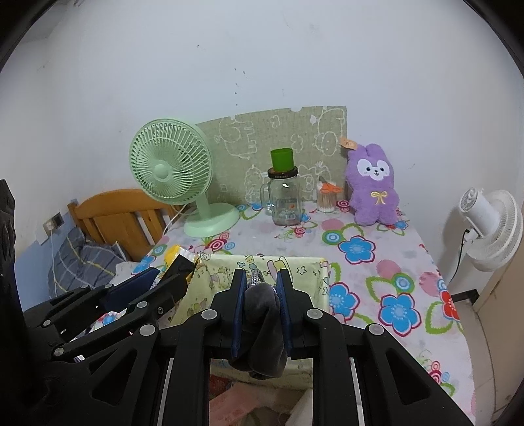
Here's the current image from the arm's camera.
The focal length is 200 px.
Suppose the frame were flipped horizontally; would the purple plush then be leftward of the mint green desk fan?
Yes.

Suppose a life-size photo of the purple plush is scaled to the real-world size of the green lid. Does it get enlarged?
No.

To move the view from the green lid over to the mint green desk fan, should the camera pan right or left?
Left.

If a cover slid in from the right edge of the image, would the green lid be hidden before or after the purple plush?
After.

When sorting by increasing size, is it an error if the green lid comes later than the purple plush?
Yes.

